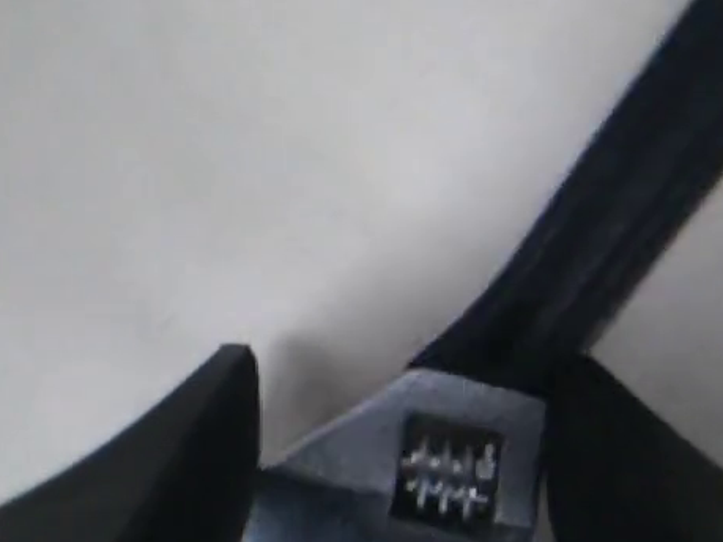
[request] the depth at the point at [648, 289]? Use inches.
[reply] 5.1
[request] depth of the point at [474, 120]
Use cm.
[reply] 13.6
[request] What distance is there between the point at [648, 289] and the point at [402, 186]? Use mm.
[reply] 45
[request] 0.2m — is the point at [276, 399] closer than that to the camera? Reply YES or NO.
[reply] YES.
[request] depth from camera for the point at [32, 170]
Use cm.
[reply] 14.7
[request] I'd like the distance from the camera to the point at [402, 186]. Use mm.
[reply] 137
